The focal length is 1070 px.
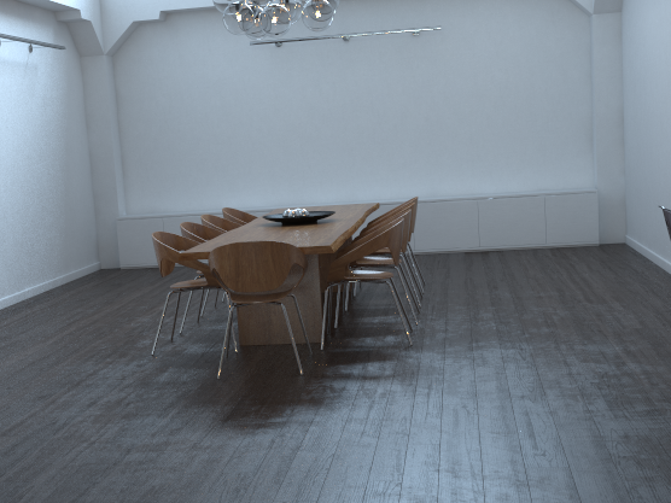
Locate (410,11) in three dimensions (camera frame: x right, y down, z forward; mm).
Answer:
(864, -2764, 12522)

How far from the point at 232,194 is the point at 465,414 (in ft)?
26.3

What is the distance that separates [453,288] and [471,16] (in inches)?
165

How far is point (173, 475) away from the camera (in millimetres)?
4621

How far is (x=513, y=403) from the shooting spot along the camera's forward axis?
552 centimetres

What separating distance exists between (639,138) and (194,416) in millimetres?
7027

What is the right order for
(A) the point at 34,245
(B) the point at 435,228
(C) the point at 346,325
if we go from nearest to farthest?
(C) the point at 346,325, (A) the point at 34,245, (B) the point at 435,228

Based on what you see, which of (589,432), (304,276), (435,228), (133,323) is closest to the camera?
(589,432)

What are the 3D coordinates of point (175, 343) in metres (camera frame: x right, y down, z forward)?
(-1.17, 0.67, 7.76)

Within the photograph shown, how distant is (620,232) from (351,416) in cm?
757

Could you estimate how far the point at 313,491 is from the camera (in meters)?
4.31

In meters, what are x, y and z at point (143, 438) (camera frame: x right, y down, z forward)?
(-0.96, 0.93, 5.25)

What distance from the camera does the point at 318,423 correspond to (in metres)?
5.34

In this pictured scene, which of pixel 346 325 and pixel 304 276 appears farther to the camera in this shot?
pixel 346 325

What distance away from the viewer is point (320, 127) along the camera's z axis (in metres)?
12.8

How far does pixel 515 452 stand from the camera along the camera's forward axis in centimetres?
468

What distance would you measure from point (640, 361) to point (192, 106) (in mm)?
7855

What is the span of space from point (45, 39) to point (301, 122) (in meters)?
3.09

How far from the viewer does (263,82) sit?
12799 millimetres

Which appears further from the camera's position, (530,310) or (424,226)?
(424,226)

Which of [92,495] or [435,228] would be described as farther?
[435,228]

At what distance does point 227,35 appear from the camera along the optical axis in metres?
12.8

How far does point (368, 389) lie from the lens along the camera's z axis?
19.7 ft
